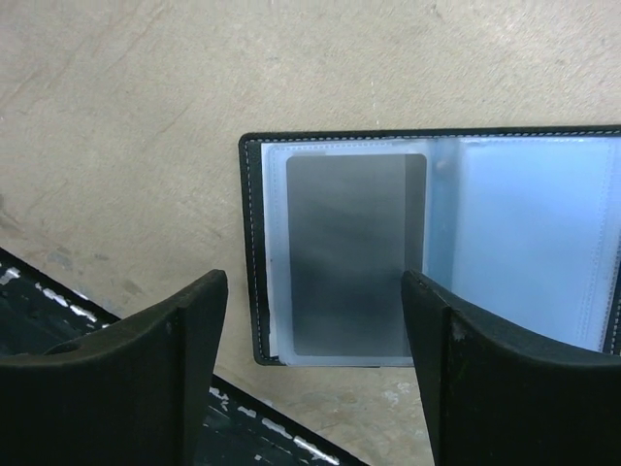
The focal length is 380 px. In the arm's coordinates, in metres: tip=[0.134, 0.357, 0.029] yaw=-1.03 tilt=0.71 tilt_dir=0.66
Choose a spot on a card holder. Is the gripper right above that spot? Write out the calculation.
Card holder: pixel (506, 214)
Spot straight below the gripper: (316, 271)
Gap right in the image: about 0.074 m
Gap up in the image: about 0.026 m
Image right, in the arm's axes = (cos(yaw), sin(yaw)) = (cos(-1.03), sin(-1.03)) = (0.515, -0.857)
Image up, in the arm's axes = (-sin(yaw), cos(yaw)) = (0.857, 0.515)
Move = gap right * image right + gap up * image up = 0.074 * (0.515, -0.857) + 0.026 * (0.857, 0.515) = (0.060, -0.050) m
Target = tip + move = (0.134, 0.357) + (0.060, -0.050) = (0.194, 0.307) m
Length of the move = sqrt(0.060^2 + (-0.050)^2) = 0.078 m
Lined up (within 0.02 m)? 0.078 >= 0.02, so no
